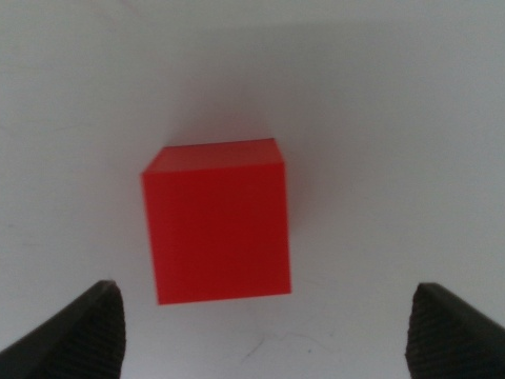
What's the sideways correction so the jaws line up with the red cube in cm?
Answer: left by 1.5
How much more must the gripper move forward for its fingers to be level with the red cube in cm? Leave out the unit.
Answer: 4.6
